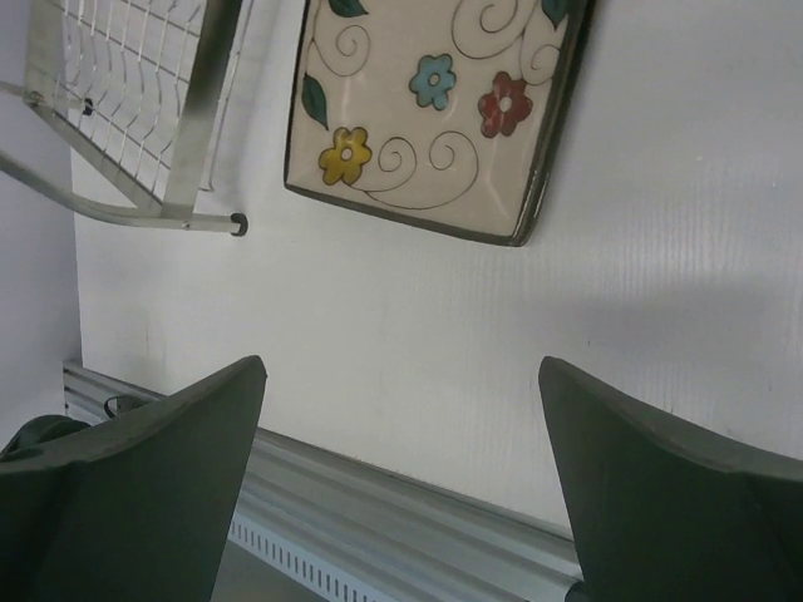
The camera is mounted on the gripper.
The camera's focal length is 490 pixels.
### is the metal rail at (414, 514) left of your jaws?
No.

### would the gripper's fingertips end up beyond the metal rail at (414, 514) after going 2 centimeters forward?
No.

### With the flowered plate at (427, 100) as the fixed target, is the metal rail at (414, 514) moved down or up in the image?
up

### Can you say whether the flowered plate at (427, 100) must move left to come in line with the gripper, which is not moving?
Yes.

